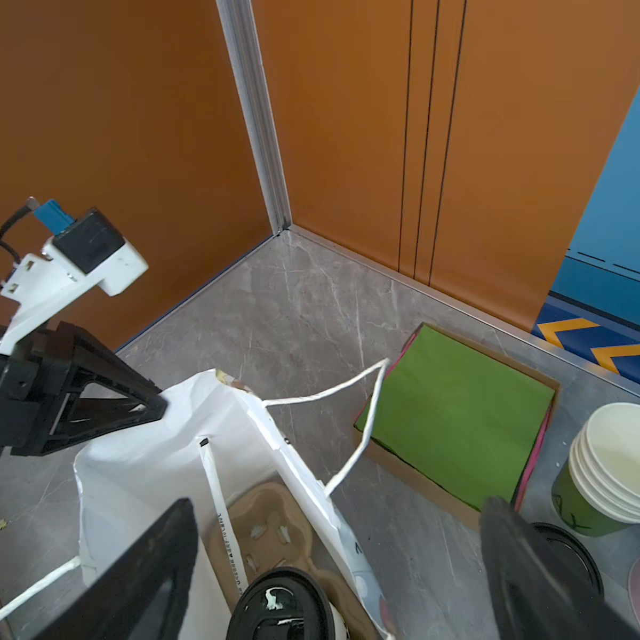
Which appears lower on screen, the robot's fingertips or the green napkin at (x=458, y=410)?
The robot's fingertips are lower in the photo.
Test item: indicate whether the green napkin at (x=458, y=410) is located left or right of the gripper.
For the green napkin at (x=458, y=410), it's right.
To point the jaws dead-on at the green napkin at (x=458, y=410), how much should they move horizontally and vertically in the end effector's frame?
Move 161 millimetres right and 243 millimetres down.
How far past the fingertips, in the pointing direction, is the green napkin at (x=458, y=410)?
321 millimetres forward.
